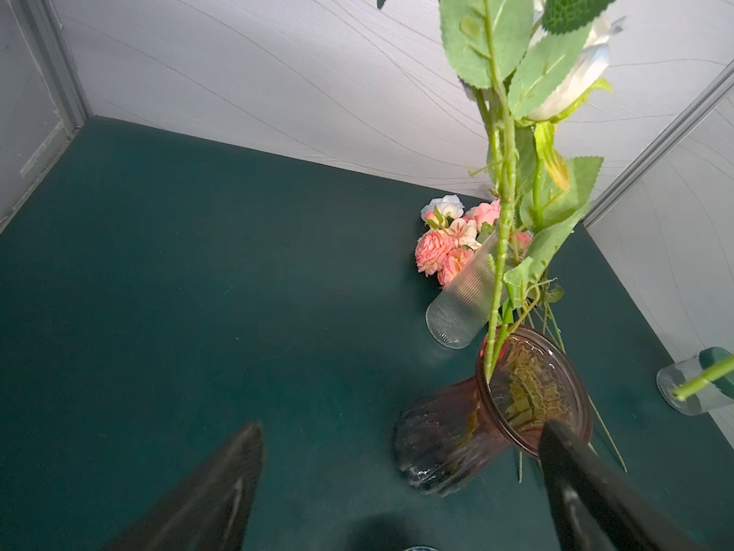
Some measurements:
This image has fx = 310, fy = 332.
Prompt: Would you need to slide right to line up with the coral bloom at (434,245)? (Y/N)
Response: Y

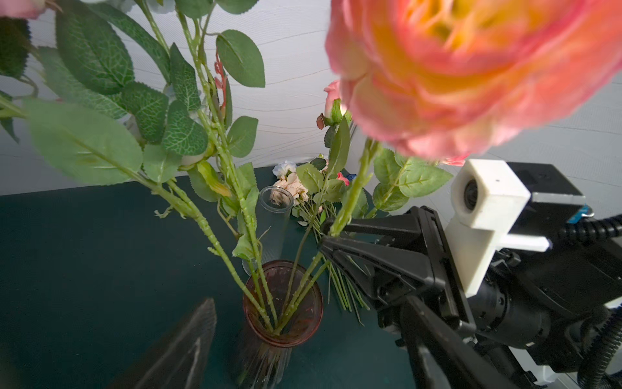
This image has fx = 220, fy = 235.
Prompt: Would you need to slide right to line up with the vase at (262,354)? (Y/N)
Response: N

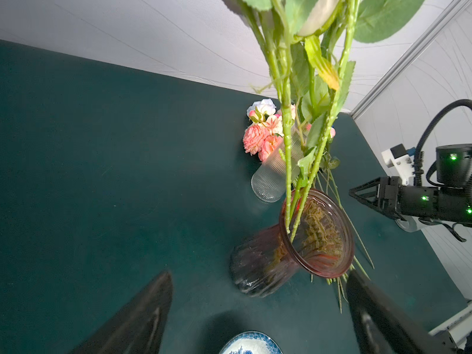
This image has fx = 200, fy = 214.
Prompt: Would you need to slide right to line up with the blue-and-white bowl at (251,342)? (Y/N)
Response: N

